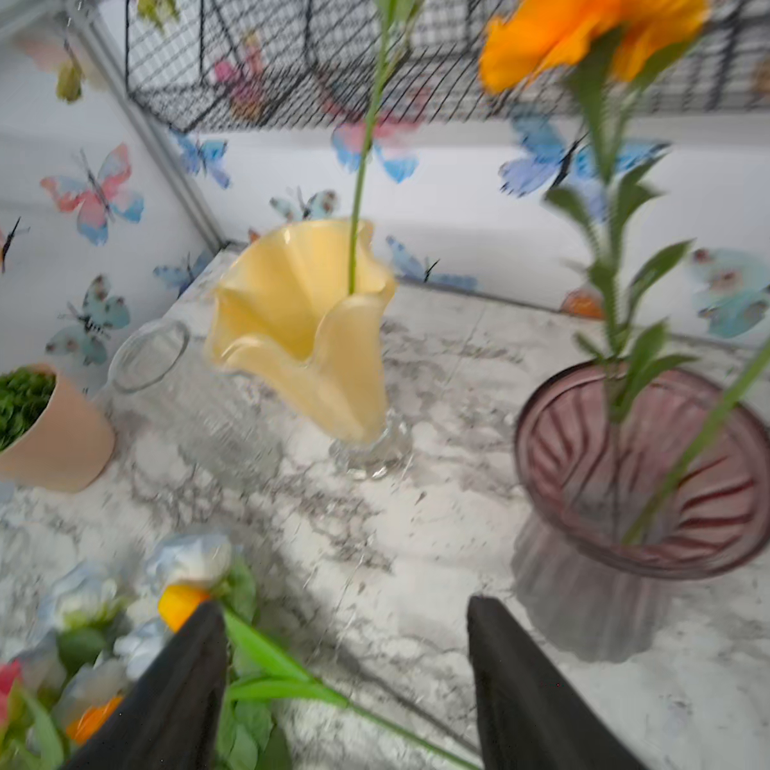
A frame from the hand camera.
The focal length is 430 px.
how much do we translate the arm in the plane perpendicular to the gripper's axis to target the green stem at (373, 717)
[a] right by 28 mm, up by 282 mm [b] left by 28 mm, up by 282 mm [c] left by 28 mm, down by 282 mm [d] right by 28 mm, down by 282 mm
=> d
What's the sideways correction so the jaws line up with the leaf at (258, 645)?
[a] right by 61 mm [b] left by 61 mm
=> b
Along the gripper's own up/down axis, how far is the leaf at (258, 645) from the gripper's pointing line?
[a] up by 223 mm [b] down by 223 mm
=> b
How much farther forward along the approach axis is the leaf at (258, 645) than the fingertips?
[a] 92 mm [b] 145 mm
=> b
